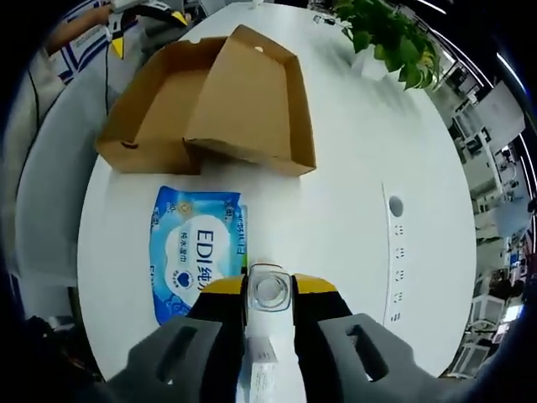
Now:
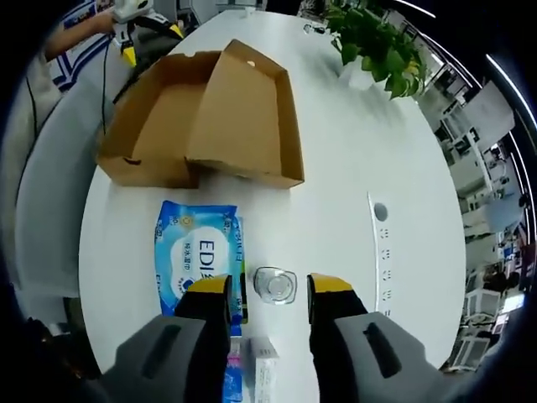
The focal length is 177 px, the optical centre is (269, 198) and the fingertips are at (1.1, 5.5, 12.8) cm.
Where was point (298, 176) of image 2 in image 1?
[310, 163]
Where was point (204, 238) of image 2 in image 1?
[202, 227]
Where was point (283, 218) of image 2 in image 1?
[291, 208]
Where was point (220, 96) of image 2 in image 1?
[224, 79]
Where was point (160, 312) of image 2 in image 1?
[153, 307]
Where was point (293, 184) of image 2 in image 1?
[303, 171]
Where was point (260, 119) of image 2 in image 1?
[268, 103]
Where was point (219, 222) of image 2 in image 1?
[220, 210]
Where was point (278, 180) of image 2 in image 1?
[288, 166]
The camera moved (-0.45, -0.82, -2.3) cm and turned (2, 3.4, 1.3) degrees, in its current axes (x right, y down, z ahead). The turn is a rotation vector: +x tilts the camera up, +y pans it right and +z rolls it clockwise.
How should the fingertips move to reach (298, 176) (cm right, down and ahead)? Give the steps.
Same point in image 1: (310, 163)
Lens distortion: small
Without the rotation = (310, 163) rotated by (-2, -3.4, -1.3) degrees = (298, 169)
Parallax in y = 169 − 176 = -7 px, too small to triangulate
Depth ≈ 25.1 cm
Right of the camera = (x − centre x) × depth / focal length = (298 − 269) × 25.1 / 177 = 4.1 cm
Down from the camera = (y − centre y) × depth / focal length = (176 − 198) × 25.1 / 177 = -3.1 cm
Offset = (right, down, depth) − fingertips = (4.1, -3.1, 25.1) − (1.1, 5.5, 12.8) = (3.0, -8.6, 12.3) cm
Would the fingertips close on that exact spot? no
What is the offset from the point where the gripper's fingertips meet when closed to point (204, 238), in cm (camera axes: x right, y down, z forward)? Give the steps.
Same point in image 1: (202, 227)
Lens distortion: too large to triangulate
Depth ≈ 20.4 cm
Right of the camera ≈ -8.0 cm
Down from the camera ≈ 4.8 cm
Offset = (right, down, depth) − fingertips = (-8.0, 4.8, 20.4) − (1.1, 5.5, 12.8) = (-9.1, -0.7, 7.6) cm
Would the fingertips close on that exact spot? no
